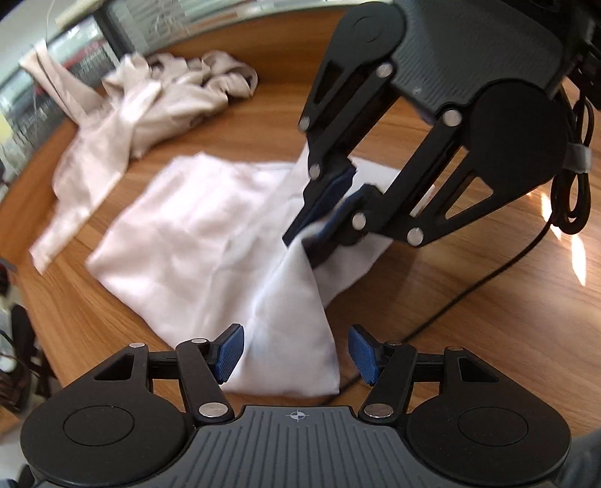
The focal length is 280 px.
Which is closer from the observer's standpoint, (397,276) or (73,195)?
(397,276)

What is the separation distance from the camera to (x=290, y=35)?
34.2 cm

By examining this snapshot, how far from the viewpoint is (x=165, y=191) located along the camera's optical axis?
0.295 metres

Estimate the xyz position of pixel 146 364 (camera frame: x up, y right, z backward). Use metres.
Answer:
(-0.034, -0.047, -0.075)

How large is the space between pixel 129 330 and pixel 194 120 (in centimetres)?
35.2

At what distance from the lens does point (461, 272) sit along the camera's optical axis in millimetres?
207

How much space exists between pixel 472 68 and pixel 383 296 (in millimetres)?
177

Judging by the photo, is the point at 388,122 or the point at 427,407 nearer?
the point at 427,407

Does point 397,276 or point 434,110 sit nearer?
point 434,110

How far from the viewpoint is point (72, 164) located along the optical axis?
43.4 centimetres

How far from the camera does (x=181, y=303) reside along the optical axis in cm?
23.8

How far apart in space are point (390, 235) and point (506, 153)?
0.052m

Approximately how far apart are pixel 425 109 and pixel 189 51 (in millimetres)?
583

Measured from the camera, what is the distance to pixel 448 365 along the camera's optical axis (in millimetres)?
75

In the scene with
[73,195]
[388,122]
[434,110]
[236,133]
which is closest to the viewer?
[434,110]

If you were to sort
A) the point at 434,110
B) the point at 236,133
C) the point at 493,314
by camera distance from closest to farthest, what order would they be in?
the point at 434,110, the point at 493,314, the point at 236,133

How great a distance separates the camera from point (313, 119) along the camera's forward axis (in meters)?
0.112

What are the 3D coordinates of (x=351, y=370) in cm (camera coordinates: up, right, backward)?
(-8.1, 3.9, -19.0)

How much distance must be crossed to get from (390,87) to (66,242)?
54.1cm

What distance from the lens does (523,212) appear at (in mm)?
214

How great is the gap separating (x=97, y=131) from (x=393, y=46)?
582 millimetres

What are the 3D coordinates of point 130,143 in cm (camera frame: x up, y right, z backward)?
(20.2, -29.4, -40.5)

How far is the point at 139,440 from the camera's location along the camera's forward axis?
4.2 cm
